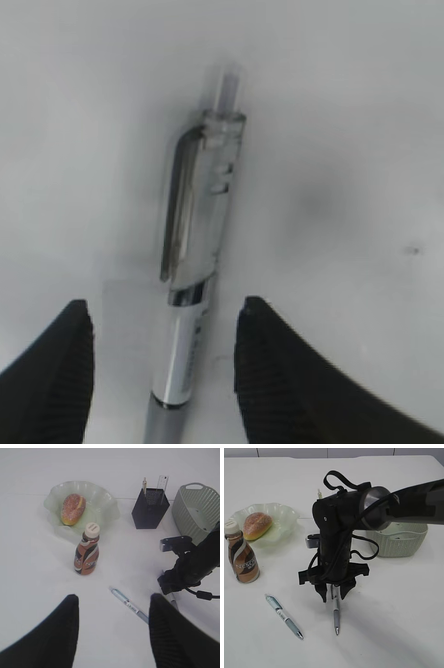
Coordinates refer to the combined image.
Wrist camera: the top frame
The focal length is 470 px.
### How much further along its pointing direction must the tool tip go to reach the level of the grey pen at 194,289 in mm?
6 mm

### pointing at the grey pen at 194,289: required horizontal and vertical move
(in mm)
9 mm right; 3 mm up

